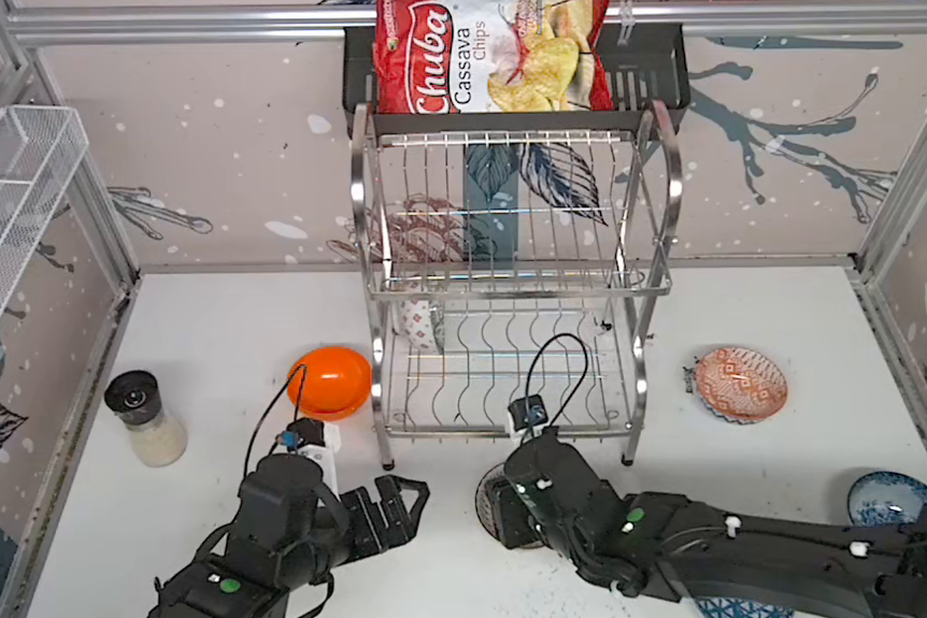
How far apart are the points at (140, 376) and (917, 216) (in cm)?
113.0
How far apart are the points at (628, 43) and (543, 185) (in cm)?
27.4
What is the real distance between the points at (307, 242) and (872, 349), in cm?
87.9
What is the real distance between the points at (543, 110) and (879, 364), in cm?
63.6
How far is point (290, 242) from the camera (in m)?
1.260
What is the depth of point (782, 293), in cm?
122.3
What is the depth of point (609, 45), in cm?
94.5
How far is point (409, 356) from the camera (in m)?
1.092
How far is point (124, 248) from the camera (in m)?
1.250
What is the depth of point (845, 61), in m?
1.027
